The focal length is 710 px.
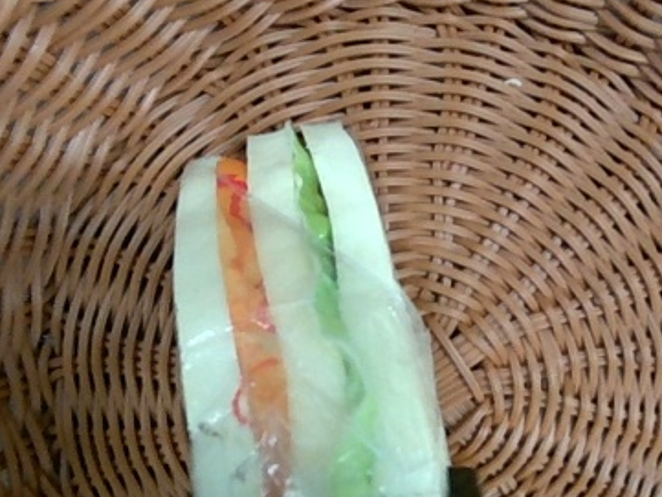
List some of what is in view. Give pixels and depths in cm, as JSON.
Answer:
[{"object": "sandwich", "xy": [301, 413], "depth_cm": 13.8}]

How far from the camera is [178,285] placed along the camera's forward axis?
0.519 ft

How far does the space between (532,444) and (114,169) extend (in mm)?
147

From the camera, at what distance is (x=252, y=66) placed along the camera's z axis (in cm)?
21.1

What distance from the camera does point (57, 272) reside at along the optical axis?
0.22m

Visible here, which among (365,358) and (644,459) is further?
(644,459)

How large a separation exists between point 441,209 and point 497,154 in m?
0.02

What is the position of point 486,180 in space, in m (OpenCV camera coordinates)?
(0.046, -0.020, 0.206)

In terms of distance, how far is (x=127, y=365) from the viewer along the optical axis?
0.21m

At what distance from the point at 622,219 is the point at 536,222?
2.6 centimetres

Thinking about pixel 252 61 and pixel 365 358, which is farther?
pixel 252 61

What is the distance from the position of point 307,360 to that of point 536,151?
0.10 meters

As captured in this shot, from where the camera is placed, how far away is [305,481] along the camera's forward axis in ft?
0.43

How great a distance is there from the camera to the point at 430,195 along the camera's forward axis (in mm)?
209

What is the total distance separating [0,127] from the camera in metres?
0.19

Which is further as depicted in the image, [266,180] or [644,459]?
[644,459]

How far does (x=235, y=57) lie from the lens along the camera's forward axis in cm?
21.1

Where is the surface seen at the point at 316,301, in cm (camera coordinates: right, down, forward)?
(-0.3, 1.1, 15.2)
